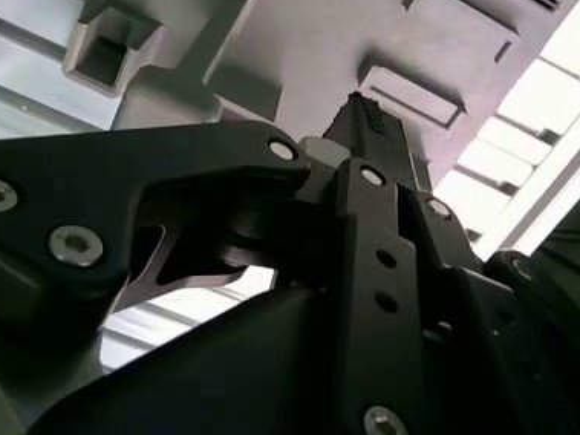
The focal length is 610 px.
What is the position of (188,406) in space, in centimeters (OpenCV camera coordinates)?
(-1.1, 2.0, 6.7)

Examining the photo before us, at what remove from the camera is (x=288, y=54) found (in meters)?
0.31

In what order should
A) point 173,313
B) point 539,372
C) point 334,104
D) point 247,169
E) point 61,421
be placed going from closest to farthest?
1. point 61,421
2. point 539,372
3. point 247,169
4. point 334,104
5. point 173,313

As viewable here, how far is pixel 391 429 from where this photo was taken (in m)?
0.07

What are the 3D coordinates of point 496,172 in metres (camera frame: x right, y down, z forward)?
(0.123, -0.027, 0.353)

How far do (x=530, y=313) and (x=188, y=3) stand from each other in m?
0.25

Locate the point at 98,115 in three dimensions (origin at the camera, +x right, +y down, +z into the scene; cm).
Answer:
(-11.1, -5.9, 35.3)

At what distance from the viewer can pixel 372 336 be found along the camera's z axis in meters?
0.08

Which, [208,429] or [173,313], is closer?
[208,429]

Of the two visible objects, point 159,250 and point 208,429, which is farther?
point 159,250

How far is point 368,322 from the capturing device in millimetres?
80

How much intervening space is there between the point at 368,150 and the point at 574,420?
0.247ft

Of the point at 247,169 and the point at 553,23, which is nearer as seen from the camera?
the point at 247,169

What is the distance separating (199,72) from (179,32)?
0.415ft

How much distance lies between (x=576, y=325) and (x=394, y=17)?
224 millimetres

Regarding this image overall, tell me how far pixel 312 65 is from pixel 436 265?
0.23m

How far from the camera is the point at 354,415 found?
6.6 centimetres

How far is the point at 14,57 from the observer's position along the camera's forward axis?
336 millimetres

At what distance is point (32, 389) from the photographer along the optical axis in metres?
0.07

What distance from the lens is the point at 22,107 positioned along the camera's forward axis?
1.166 feet

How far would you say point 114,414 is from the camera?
0.206 ft

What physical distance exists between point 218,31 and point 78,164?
162 millimetres

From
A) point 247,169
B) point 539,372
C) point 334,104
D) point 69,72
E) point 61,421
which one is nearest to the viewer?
point 61,421
